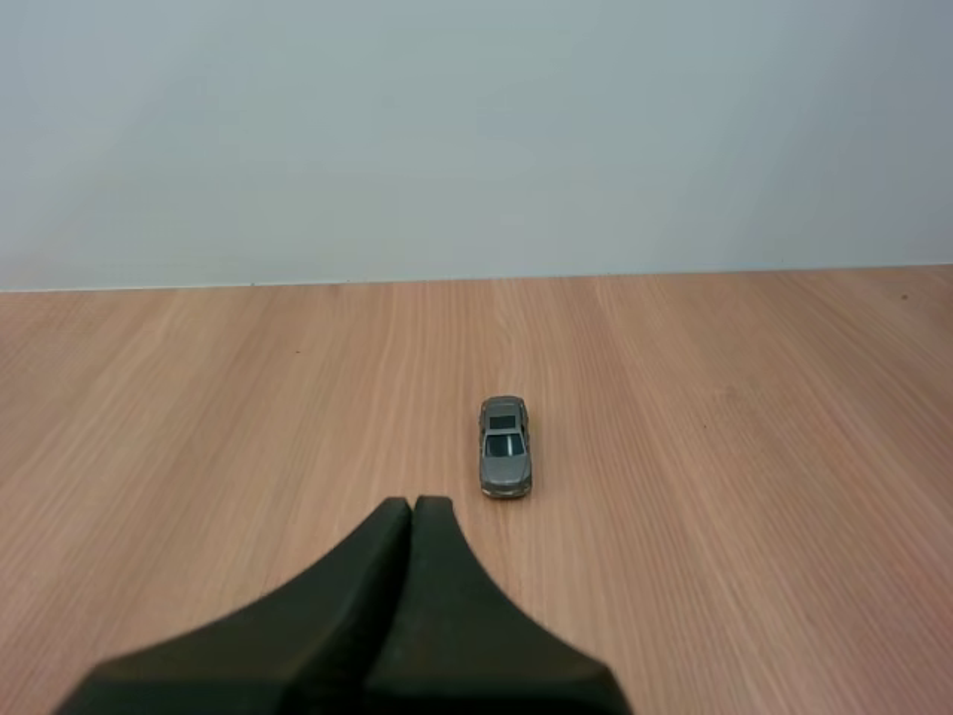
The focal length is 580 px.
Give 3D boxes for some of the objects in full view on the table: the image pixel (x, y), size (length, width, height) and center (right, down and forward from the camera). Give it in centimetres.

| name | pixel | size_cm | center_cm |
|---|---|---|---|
| gray toy car | [505, 461] | [5.7, 2.4, 2.3] | [1.5, 4.8, 29.9] |

